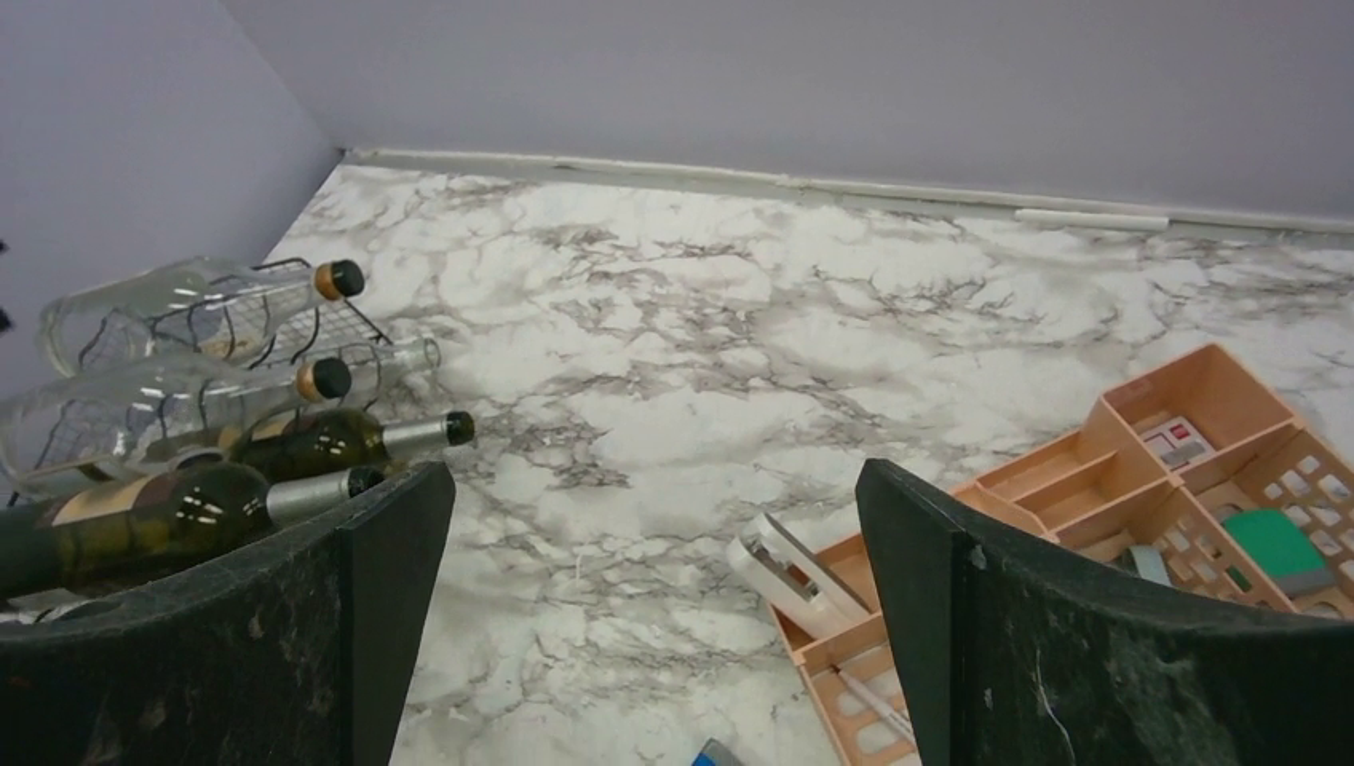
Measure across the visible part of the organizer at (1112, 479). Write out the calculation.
Actual size: about 12.8 cm
Edge pixels: (1155, 546), (1223, 350)
Size in pixels = sqrt((1223 - 1155)^2 + (546 - 350)^2) = 207 px
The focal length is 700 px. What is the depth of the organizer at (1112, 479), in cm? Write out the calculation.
Depth = focal length * actual size / size in pixels = 700 * 12.8 / 207 = 43.3 cm
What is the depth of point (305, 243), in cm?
82.2
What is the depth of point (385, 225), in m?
0.807
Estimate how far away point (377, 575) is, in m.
0.112
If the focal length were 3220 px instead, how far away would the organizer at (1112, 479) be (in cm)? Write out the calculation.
Depth = focal length * actual size / size in pixels = 3220 * 12.8 / 207 = 199.1 cm
